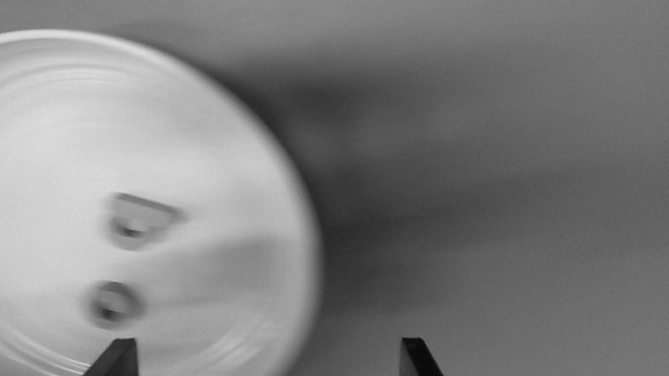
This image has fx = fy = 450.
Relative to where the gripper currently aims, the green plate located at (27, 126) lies 10.6 centimetres to the left and 8.1 centimetres up.
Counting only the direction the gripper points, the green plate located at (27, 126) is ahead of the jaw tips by 3.5 centimetres.
